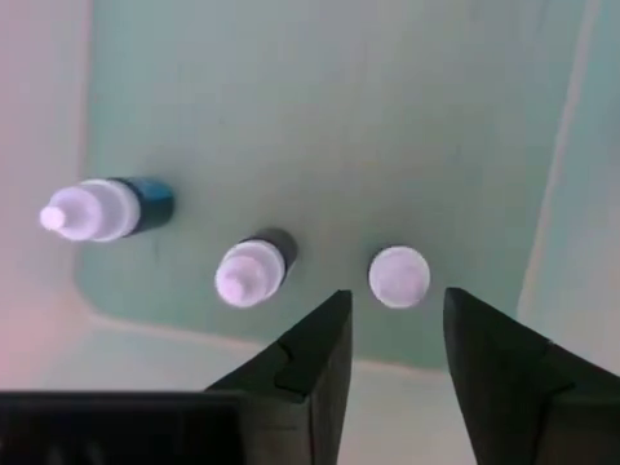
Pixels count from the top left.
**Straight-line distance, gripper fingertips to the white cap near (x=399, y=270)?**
14mm

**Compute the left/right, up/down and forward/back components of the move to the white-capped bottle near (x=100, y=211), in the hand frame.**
left 82mm, then up 23mm, then forward 11mm

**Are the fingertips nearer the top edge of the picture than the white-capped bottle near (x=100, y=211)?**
no

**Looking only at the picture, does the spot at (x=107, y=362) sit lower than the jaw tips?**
yes

